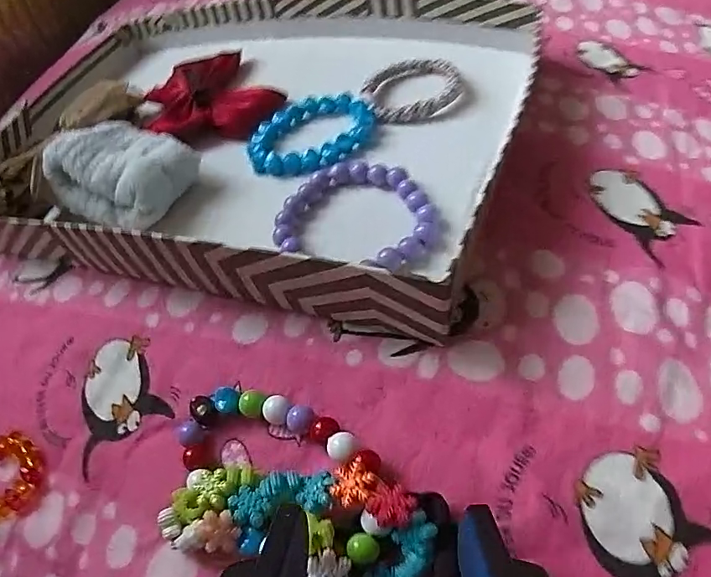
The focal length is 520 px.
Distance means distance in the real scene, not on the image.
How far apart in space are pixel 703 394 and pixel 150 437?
0.197m

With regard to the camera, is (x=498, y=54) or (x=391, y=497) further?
(x=498, y=54)

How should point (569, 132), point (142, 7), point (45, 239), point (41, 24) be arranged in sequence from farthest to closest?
point (41, 24), point (142, 7), point (569, 132), point (45, 239)

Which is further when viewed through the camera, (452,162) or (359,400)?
(452,162)

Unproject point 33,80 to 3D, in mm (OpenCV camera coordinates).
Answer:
(-419, -298, 553)

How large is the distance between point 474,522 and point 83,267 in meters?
0.219

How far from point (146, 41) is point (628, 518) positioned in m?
0.459

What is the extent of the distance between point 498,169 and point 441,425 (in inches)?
3.57

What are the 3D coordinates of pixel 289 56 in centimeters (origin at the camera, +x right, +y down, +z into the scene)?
(-4.4, -15.9, 32.5)

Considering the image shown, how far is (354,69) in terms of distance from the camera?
0.977 feet

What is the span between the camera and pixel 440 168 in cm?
22.9

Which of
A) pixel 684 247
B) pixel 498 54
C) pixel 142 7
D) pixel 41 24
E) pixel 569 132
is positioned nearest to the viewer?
pixel 684 247

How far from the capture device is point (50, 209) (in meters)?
0.259

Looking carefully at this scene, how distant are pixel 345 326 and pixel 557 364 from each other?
0.248 ft

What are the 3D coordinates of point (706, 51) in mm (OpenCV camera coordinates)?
(238, -182, 276)

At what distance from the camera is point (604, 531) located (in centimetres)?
12.6

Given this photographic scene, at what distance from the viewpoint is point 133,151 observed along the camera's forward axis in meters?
0.232

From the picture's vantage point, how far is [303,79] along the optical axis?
30.1 centimetres

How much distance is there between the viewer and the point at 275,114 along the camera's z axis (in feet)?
0.908

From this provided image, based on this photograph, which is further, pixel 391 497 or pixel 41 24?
pixel 41 24

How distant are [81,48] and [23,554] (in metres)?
0.460

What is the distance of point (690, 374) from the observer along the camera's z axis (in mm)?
153

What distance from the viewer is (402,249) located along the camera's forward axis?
193mm
